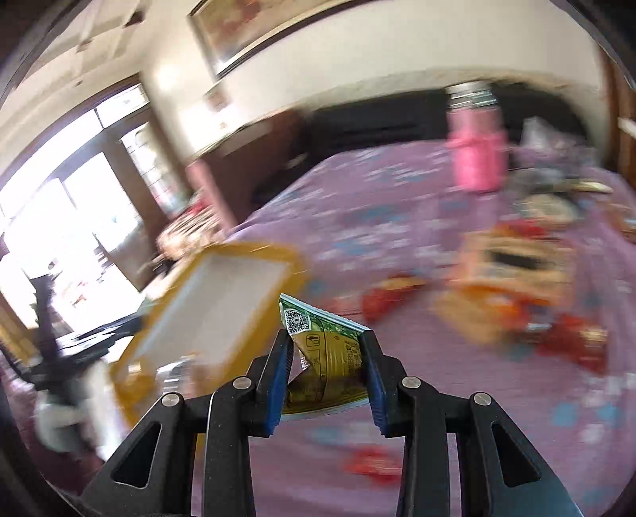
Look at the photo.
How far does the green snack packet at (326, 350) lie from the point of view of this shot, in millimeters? ~99 mm.
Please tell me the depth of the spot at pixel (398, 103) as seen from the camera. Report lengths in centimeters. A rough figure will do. ~114 cm.
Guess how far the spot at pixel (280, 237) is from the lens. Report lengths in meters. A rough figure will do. ~0.43 m.
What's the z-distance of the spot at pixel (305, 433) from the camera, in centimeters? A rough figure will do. ~18 cm.
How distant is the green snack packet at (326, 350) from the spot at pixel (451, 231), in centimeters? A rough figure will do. ~28 cm.
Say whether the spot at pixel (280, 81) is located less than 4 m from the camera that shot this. Yes.
